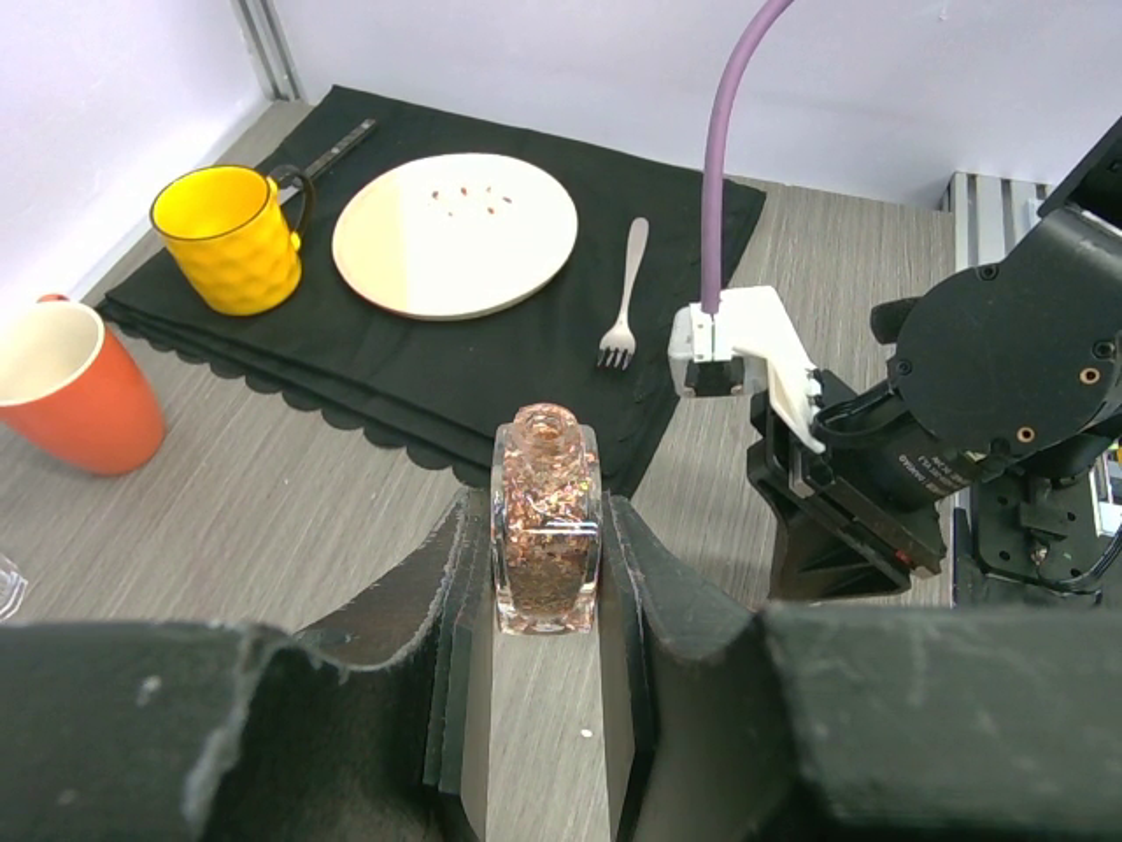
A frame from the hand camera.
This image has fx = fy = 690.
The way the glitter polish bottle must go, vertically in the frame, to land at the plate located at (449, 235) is up.
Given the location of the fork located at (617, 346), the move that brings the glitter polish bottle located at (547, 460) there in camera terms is 4 cm to the right, 7 cm up and 40 cm forward.
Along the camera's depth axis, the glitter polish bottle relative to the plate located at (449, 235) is closer.
